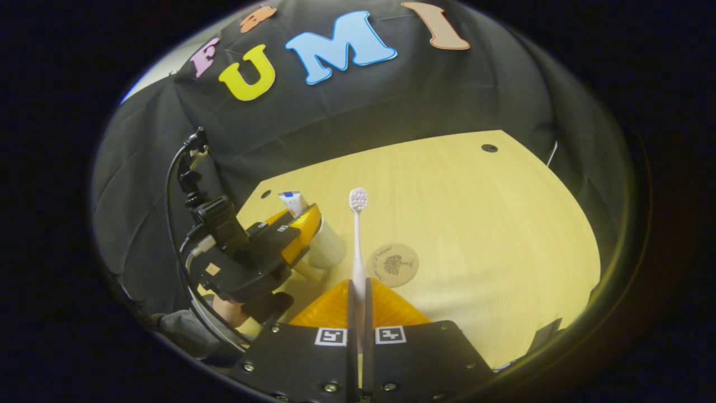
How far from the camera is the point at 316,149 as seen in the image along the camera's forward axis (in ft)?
2.458

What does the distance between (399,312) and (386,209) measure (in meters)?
0.278

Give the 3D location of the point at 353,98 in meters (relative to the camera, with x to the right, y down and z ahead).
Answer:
(-0.019, -0.444, 0.544)

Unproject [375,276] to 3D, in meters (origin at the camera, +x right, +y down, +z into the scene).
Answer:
(0.025, 0.117, 0.249)

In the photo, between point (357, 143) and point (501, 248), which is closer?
point (501, 248)

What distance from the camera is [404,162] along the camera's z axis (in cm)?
48.5

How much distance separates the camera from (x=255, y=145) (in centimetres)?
76.8

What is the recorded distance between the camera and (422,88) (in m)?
0.448

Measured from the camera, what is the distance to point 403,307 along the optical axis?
96 mm

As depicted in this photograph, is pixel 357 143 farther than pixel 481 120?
Yes

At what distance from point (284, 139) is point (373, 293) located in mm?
822

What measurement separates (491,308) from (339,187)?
1.502 feet

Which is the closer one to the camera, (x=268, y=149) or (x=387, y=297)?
(x=387, y=297)

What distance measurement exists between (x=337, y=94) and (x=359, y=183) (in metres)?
0.413

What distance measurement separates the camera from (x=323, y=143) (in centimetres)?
72.0

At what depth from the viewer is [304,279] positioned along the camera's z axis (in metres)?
0.288

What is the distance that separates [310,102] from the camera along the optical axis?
0.580 metres
